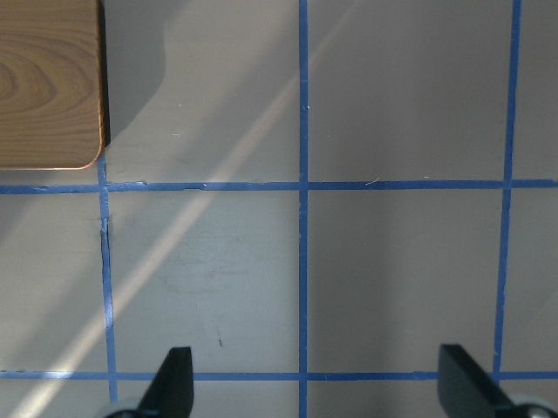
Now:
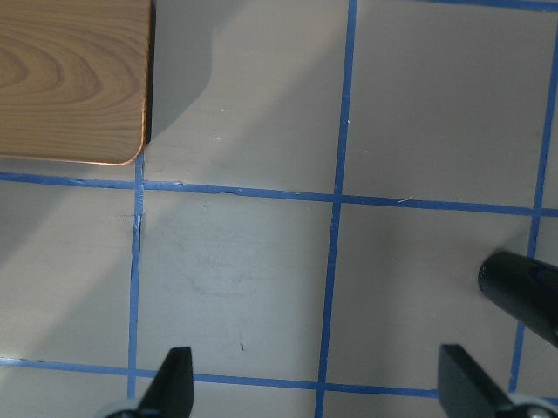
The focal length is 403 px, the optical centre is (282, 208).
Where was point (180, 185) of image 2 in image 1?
[143, 184]
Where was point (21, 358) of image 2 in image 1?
[2, 369]
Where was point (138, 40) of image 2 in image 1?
[88, 41]
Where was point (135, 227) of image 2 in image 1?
[103, 230]
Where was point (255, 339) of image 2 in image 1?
[232, 334]
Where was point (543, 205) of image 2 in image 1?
[513, 177]
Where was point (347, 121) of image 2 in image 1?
[307, 106]
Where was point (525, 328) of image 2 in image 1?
[505, 302]
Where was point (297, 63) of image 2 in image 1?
[251, 51]
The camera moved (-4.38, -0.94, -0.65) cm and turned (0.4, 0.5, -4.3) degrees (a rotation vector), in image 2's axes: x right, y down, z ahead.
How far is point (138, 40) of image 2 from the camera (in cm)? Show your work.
In image 1: (88, 41)
Lens distortion: small
Without the rotation = (88, 41) rotated by (-0.4, -0.5, 4.3) degrees = (97, 29)
Shift in x = 97 - 138 = -41 px
Pixels from centre = 97 - 282 = -185 px
Depth = (focal length * move right - pixels from centre * move ahead) / shift = (403 * (-4.38) - (-185) * (-0.65)) / (-41) = (-1765.14 - 120.25) / (-41) = -1885.39 / (-41) = 46.0 cm
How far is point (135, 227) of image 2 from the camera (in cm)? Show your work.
In image 1: (103, 230)
Lens distortion: small
Without the rotation = (103, 230) rotated by (-0.4, -0.5, 4.3) degrees = (97, 219)
Shift in x = 97 - 135 = -38 px
Pixels from centre = 97 - 282 = -185 px
Depth = (focal length * move right - pixels from centre * move ahead) / shift = (403 * (-4.38) - (-185) * (-0.65)) / (-38) = (-1765.14 - 120.25) / (-38) = -1885.39 / (-38) = 49.6 cm
